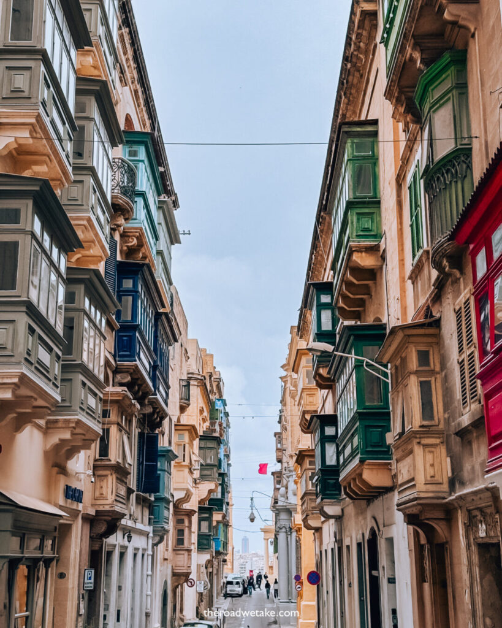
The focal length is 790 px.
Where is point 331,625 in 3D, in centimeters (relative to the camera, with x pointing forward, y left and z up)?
(2764, -282, -1086)

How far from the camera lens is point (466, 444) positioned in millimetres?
10547

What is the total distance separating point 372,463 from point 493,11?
9.86m

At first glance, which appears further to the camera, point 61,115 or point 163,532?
point 163,532

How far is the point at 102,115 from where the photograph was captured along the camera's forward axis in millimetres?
17828

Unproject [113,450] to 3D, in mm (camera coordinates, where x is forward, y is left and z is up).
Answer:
(20562, 3560, -3537)

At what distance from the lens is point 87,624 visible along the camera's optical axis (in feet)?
66.0

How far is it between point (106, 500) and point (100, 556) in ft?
6.90

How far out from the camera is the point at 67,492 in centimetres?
1706

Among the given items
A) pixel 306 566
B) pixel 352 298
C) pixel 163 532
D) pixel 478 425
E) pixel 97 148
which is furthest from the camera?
pixel 306 566

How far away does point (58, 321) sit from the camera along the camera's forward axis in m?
13.7

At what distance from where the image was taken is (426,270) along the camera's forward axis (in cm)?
1345

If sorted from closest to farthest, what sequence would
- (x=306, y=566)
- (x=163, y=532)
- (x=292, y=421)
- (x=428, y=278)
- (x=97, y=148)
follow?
(x=428, y=278), (x=97, y=148), (x=163, y=532), (x=306, y=566), (x=292, y=421)

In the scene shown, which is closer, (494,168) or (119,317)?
(494,168)

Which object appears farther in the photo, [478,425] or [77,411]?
[77,411]

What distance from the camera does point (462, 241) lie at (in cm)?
990

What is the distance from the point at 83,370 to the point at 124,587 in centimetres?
1083

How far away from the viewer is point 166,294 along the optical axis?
30234 mm

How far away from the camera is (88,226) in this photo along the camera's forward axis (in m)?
17.0

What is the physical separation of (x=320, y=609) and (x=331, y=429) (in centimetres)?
1080

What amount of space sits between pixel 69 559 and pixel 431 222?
11.4 meters

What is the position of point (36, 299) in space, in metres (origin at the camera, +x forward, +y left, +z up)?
(12.23, 3.31, 0.22)

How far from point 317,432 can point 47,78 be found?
17241 millimetres
